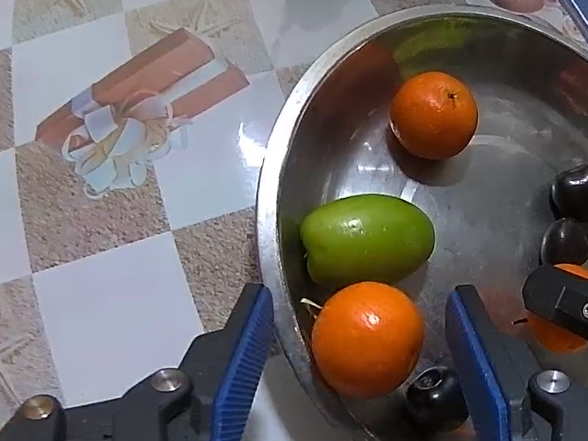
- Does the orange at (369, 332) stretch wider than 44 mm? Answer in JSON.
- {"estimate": false}
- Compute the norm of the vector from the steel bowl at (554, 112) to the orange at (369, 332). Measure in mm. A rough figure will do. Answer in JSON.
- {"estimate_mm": 182}
